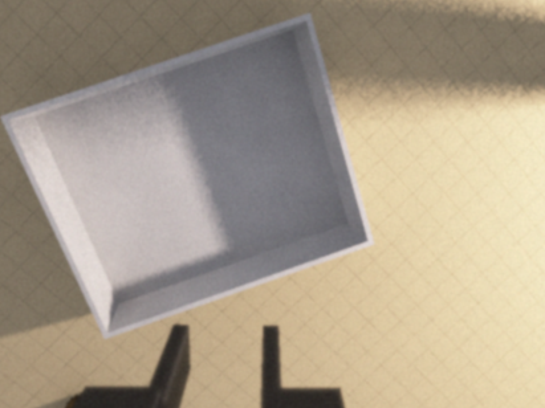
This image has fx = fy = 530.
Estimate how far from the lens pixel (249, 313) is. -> 453 millimeters
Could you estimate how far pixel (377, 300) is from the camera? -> 466 millimeters
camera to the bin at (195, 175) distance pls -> 420 millimeters
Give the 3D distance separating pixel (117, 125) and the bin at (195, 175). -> 69 millimeters
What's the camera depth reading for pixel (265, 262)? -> 416 millimeters
